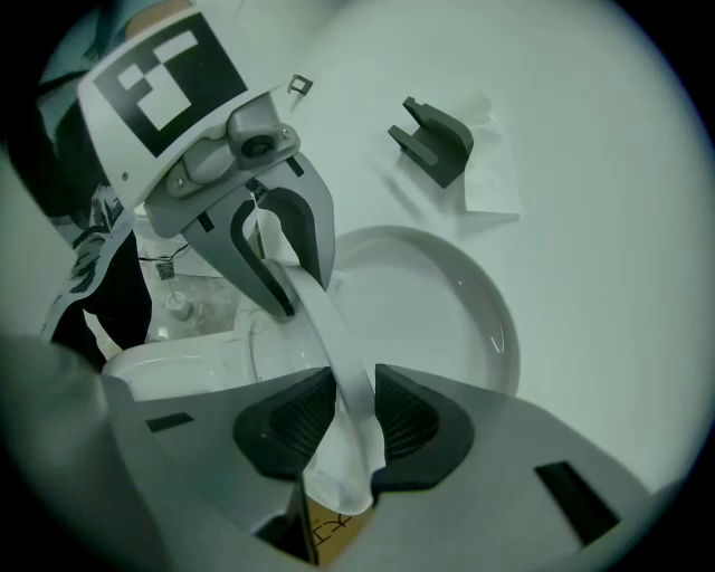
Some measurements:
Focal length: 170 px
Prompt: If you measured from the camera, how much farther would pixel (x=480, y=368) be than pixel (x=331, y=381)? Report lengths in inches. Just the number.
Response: 1.8

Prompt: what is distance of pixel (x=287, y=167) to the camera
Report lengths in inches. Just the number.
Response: 3.9

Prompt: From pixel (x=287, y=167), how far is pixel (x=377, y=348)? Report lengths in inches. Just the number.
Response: 8.9

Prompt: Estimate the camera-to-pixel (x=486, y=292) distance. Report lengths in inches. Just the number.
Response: 5.4

